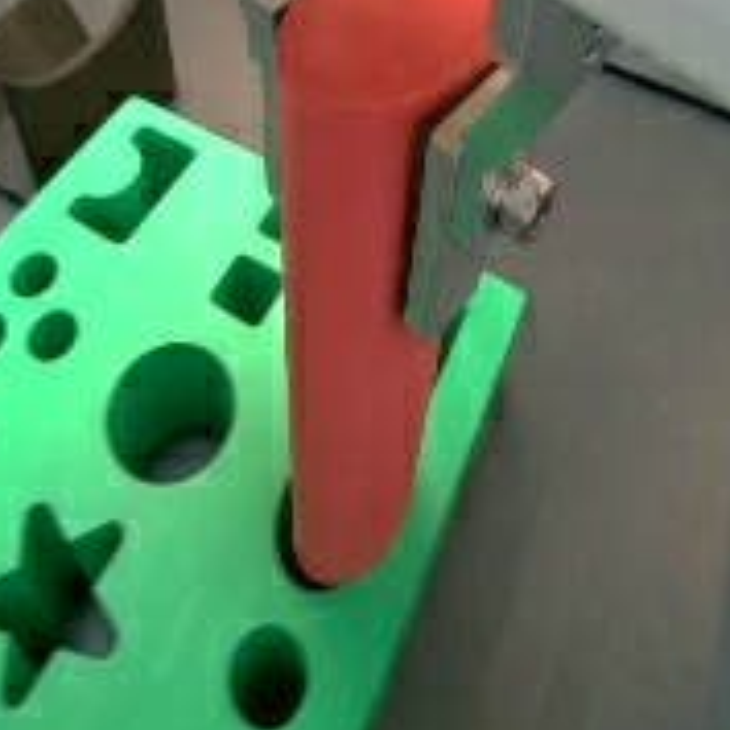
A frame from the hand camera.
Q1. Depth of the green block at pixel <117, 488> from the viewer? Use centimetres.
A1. 24.1

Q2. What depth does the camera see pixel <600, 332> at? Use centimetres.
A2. 35.7

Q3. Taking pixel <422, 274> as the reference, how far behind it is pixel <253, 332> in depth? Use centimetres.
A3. 15.0

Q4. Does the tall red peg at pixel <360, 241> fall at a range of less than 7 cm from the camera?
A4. nope

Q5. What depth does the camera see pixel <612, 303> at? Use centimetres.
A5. 36.7

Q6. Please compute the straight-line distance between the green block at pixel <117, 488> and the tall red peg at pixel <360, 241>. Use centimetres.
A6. 15.6

